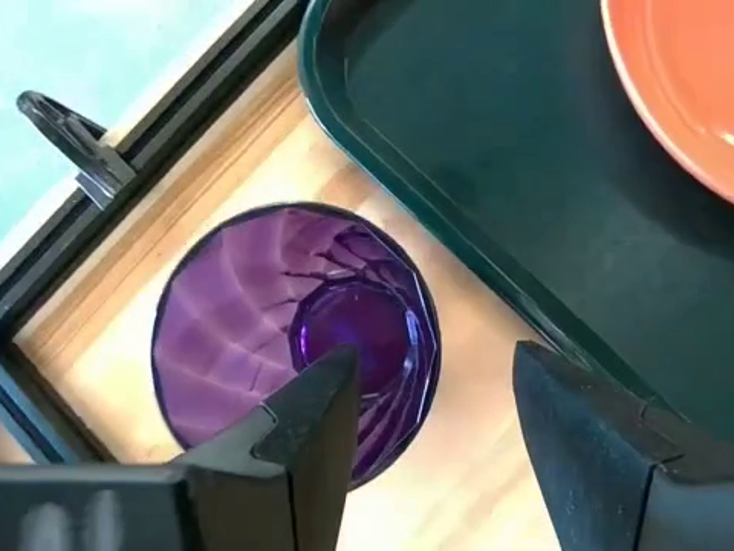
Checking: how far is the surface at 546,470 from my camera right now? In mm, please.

It's roughly 87 millimeters from the lens.

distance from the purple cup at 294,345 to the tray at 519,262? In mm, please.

That's roughly 138 millimeters.

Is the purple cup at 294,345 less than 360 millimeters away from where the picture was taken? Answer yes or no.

yes

